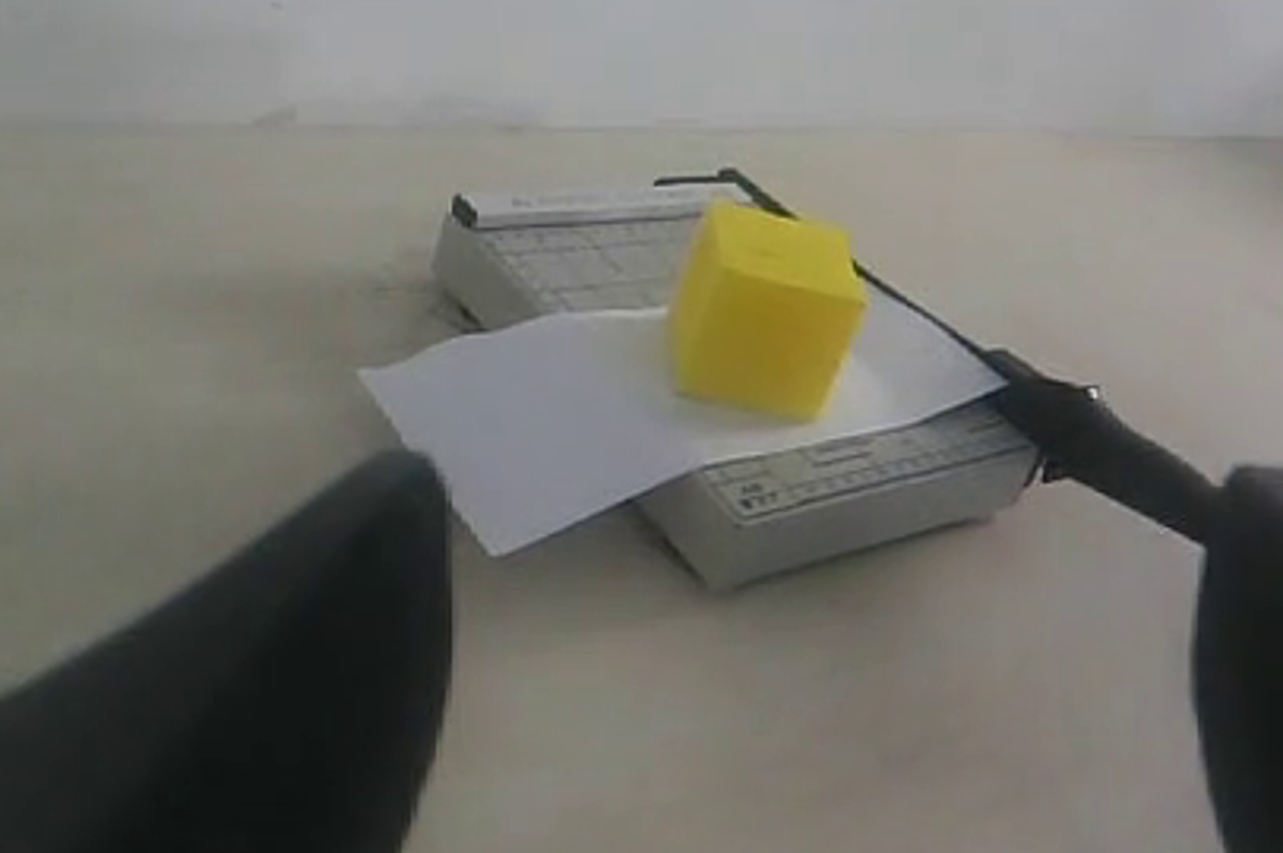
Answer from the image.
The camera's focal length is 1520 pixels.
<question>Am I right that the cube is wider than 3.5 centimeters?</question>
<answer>Yes</answer>
